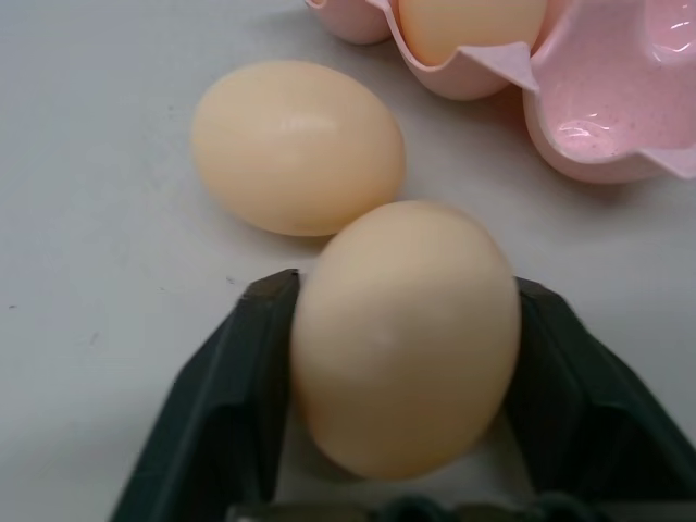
Seen from the camera, the free egg seen at (x=296, y=146) lies at a depth of 8.4 cm.
The scene depth at pixel (x=460, y=299) is 7.0 cm.
The estimated distance from pixel (x=208, y=177) to the free egg seen at (x=296, y=146) is 2.3 cm.
In this image, the depth of pixel (x=344, y=291) is roughly 7.2 cm.
The picture puts pixel (x=236, y=125) at a depth of 8.7 cm.
As the crow flies, pixel (x=104, y=278) to pixel (x=460, y=299) is 8.3 cm.
